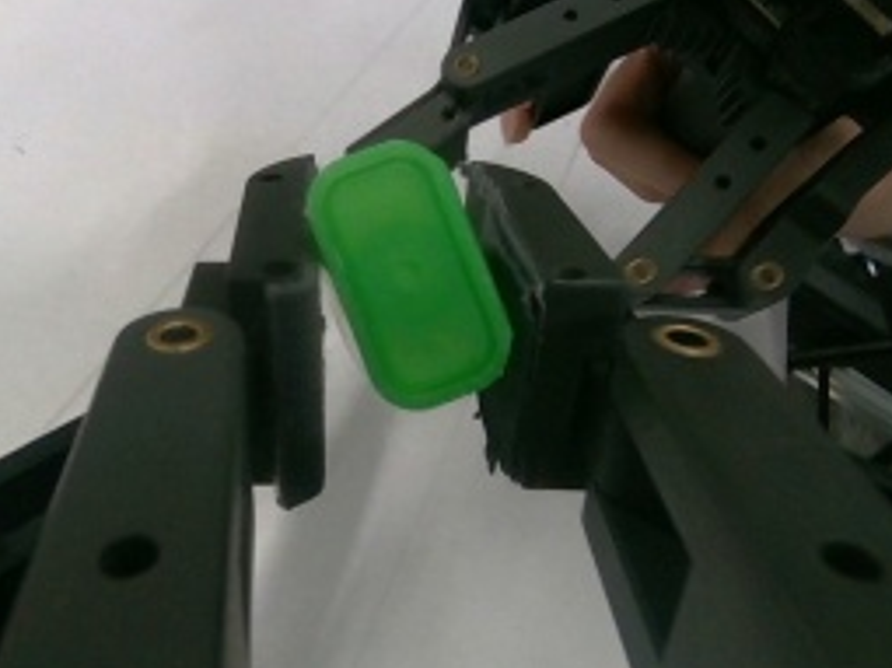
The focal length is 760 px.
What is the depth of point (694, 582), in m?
0.063
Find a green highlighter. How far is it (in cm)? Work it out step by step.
Pixel: (386, 222)
Edges: (359, 150), (458, 397)
Size in pixels = sqrt((458 - 359)^2 + (397 - 150)^2) = 266 px
Real size: about 3.1 cm
Distance from the camera = focal length * real size / size in pixels = 760 * 3.1 / 266 = 8.9 cm
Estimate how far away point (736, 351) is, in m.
0.079
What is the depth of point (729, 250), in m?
0.155
